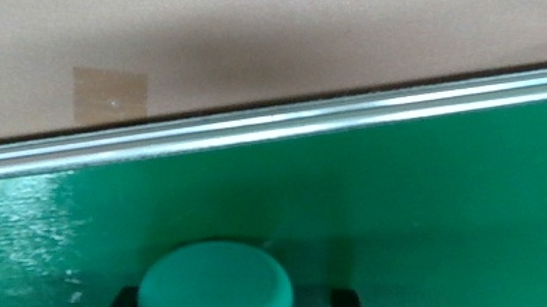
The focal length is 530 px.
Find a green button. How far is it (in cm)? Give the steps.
Location: (217, 296)
Endpoints: (139, 298), (292, 298)
Apparent size = 292 - 139 = 153 px
Physical size ~ 3.8 cm
Distance = focal length * physical size / apparent size = 530 * 3.8 / 153 = 13.2 cm
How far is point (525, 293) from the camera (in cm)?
15.1
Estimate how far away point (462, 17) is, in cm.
19.9
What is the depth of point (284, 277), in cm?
13.4
